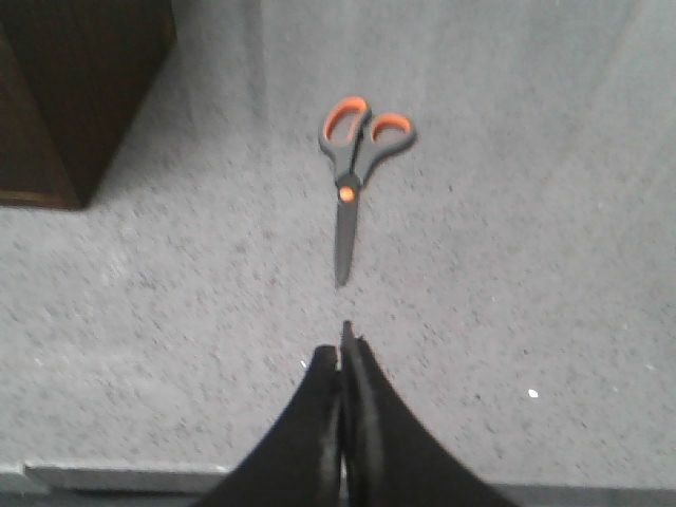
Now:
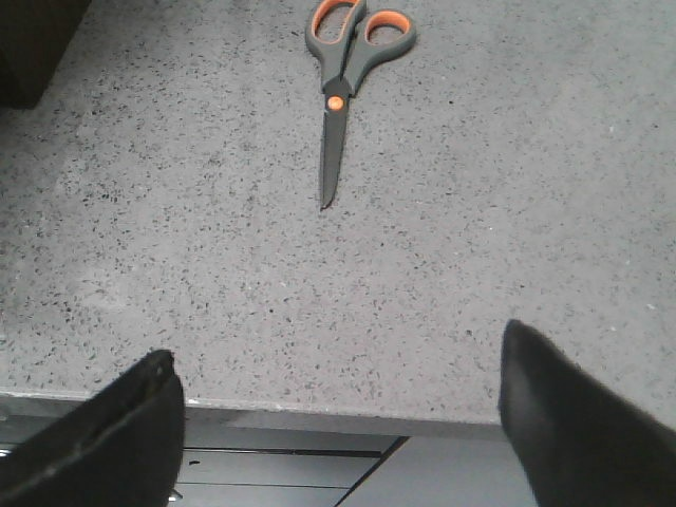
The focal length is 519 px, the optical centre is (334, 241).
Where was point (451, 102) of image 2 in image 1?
[450, 188]
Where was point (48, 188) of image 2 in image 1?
[95, 280]
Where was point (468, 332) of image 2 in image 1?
[477, 396]
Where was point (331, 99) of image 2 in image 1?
[342, 191]
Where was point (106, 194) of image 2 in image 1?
[145, 283]
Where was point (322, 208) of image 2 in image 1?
[337, 286]
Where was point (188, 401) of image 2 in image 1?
[218, 469]
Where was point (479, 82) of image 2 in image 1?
[474, 170]
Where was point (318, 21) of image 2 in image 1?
[329, 127]
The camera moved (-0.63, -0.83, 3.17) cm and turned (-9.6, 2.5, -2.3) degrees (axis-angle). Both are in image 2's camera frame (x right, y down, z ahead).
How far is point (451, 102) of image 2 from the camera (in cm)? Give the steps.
Same point in image 1: (450, 188)
Lens distortion: small
Corrected for the turn = (450, 188) rotated by (9.6, -2.5, 2.3) degrees = (433, 103)
Shift in x = 433 - 451 = -18 px
Pixels from centre = 433 - 334 = 99 px
Depth = (focal length * move right - pixels from centre * move ahead) / shift = (519 * (-0.63) - 99 * 3.17) / (-18) = (-326.97 - 313.83) / (-18) = -640.8 / (-18) = 35.6 cm
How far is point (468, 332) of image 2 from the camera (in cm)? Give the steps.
Same point in image 1: (477, 396)
Lens distortion: small
Corrected for the turn = (477, 396) rotated by (9.6, -2.5, 2.3) degrees = (444, 309)
Shift in x = 444 - 468 = -24 px
Pixels from centre = 444 - 334 = 110 px
Depth = (focal length * move right - pixels from centre * move ahead) / shift = (519 * (-0.63) - 110 * 3.17) / (-24) = (-326.97 - 348.7) / (-24) = -675.67 / (-24) = 28.2 cm
